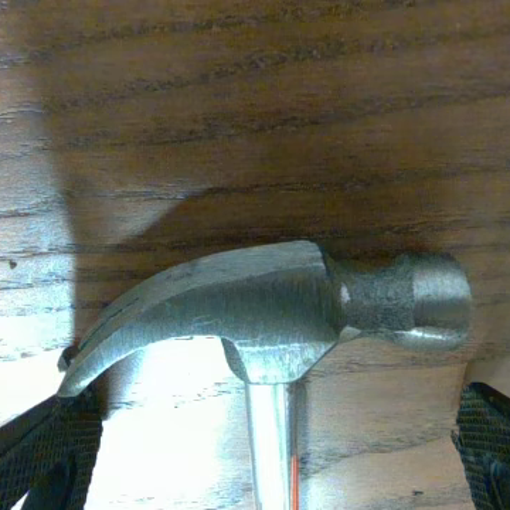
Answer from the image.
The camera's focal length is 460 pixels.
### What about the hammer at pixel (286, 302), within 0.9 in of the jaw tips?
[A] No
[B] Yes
[A]

